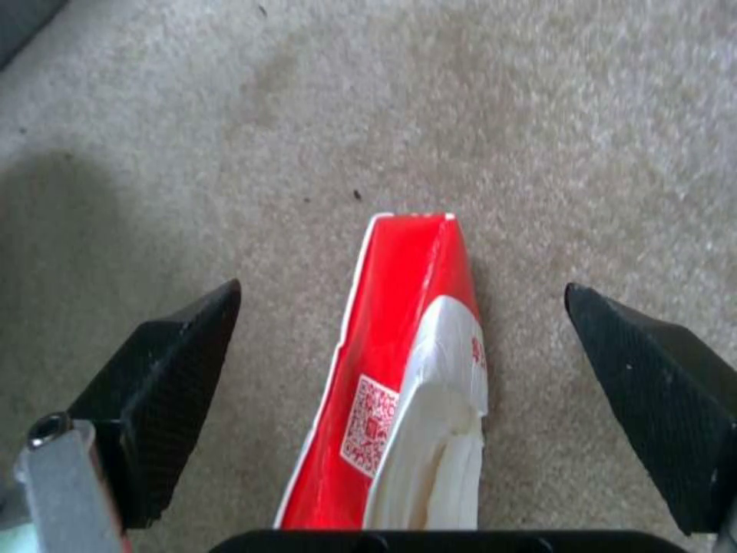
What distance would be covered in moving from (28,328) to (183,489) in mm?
167

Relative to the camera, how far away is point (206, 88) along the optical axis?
29.0 cm

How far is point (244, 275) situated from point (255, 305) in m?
0.02

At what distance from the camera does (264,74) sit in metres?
0.28

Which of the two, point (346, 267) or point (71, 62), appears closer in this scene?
point (346, 267)

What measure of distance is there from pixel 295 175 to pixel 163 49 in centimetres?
15.8

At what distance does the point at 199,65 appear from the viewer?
0.30 meters

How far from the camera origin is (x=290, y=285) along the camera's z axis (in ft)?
0.79

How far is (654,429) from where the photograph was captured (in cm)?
8.4

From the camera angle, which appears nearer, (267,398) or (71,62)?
(267,398)

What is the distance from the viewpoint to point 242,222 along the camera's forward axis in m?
0.26

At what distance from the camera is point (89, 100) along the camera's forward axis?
12.27 inches

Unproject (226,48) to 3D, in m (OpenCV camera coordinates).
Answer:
(-0.113, -0.135, 0.293)

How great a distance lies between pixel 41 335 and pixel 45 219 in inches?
2.86

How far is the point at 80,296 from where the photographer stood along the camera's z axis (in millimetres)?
277

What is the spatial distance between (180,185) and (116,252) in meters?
0.06

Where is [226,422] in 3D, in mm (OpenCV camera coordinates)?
(-88, 68, 230)

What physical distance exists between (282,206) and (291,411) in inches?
3.99

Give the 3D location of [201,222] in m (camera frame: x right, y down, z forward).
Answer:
(-0.119, -0.029, 0.266)

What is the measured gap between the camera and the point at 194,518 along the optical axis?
8.70 inches
